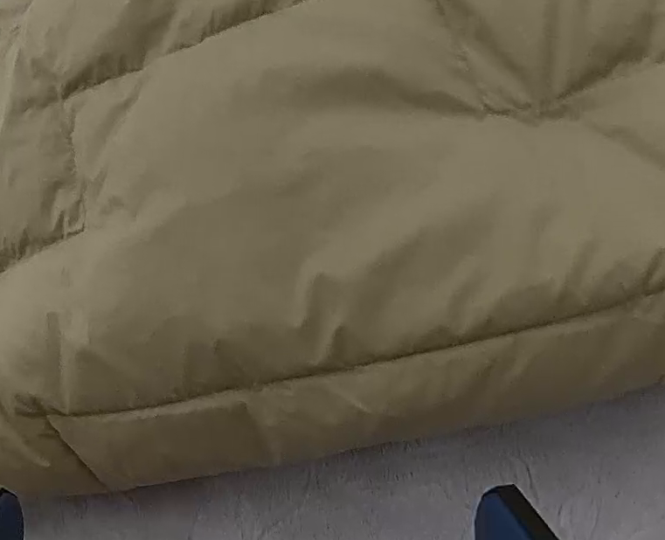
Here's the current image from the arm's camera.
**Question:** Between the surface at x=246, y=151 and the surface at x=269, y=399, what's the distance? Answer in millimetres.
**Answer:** 72 mm

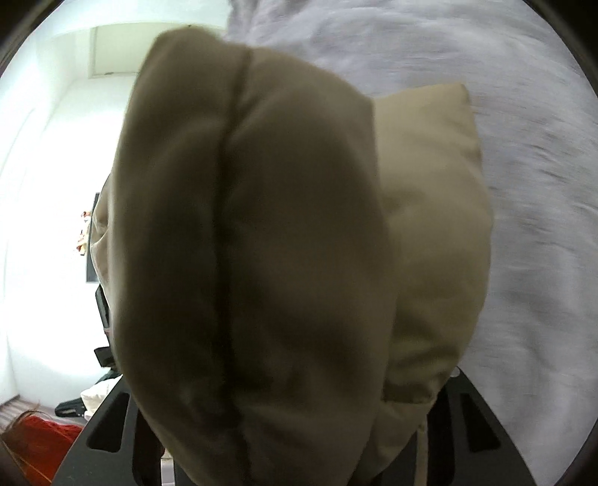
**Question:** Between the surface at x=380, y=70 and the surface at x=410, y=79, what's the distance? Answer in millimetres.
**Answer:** 38 mm

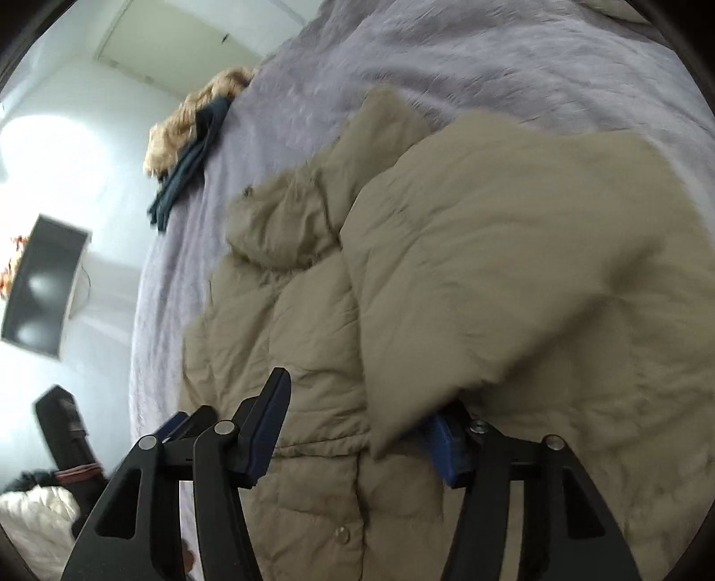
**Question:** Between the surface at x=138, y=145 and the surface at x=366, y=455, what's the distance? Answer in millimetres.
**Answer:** 2351 mm

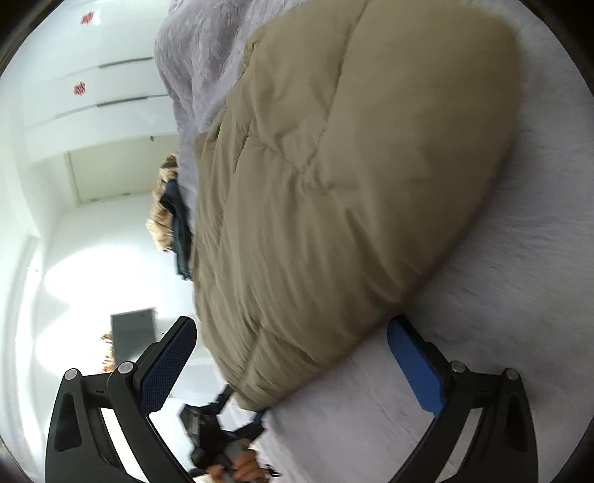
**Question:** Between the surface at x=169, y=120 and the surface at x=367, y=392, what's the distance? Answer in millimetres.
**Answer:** 2313 mm

